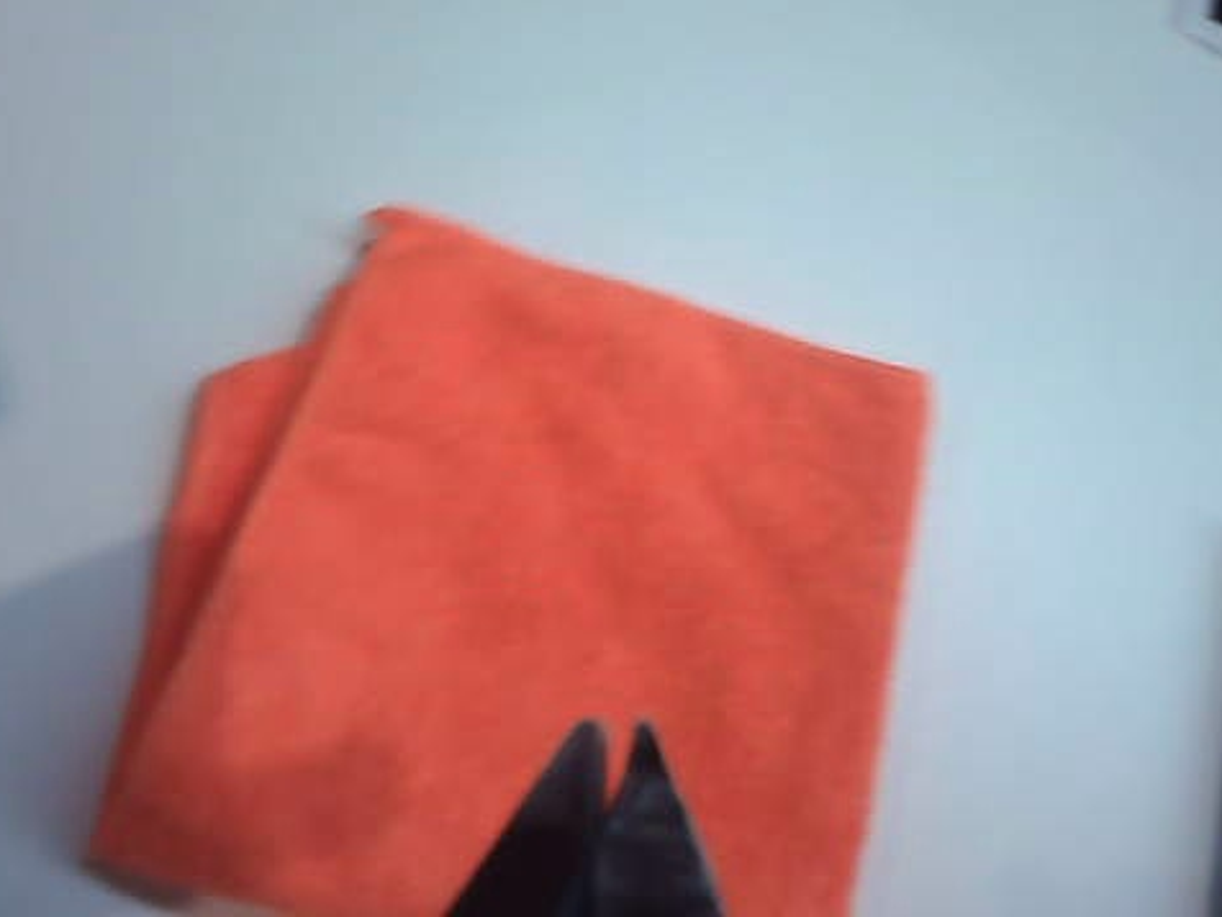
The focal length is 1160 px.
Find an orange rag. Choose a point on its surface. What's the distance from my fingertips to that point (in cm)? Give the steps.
Where the fingertips would meet: at (613, 771), depth ≈ 9.5 cm
Orange rag: at (532, 499), depth ≈ 27.9 cm
Forward = object depth − fingertip depth = 27.9 − 9.5 = 18.4 cm
Right of the fingertips ≈ -3.7 cm
Down from the fingertips ≈ 0.9 cm
Straight-line distance = √(forward² + right² + down²) = √(18.4² + (-3.7)² + 0.9²) = 18.8 cm
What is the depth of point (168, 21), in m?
0.31
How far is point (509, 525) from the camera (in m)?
0.28
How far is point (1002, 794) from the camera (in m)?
0.30
